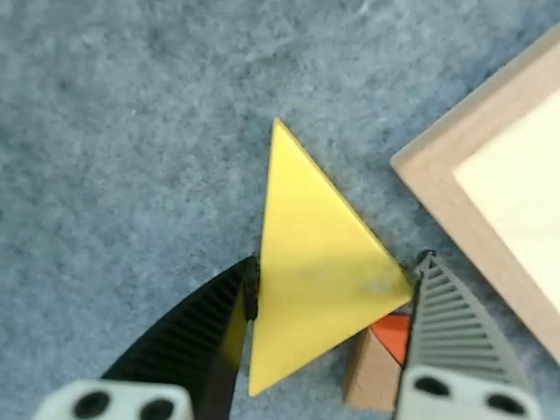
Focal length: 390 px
How long would a straight line from the spot at (45, 223) to the yellow triangle at (315, 272) be?
=> 8.2 centimeters
So is the spot at (45, 223) further from the camera than 20 centimeters, would you say? Yes or no?
=> no
How far into the scene is the yellow triangle at (315, 272), counting from the camera?
=> 11.6 centimeters
Tell me how far into the scene the spot at (200, 14) sits, measured from the camera.
=> 9.4 centimeters
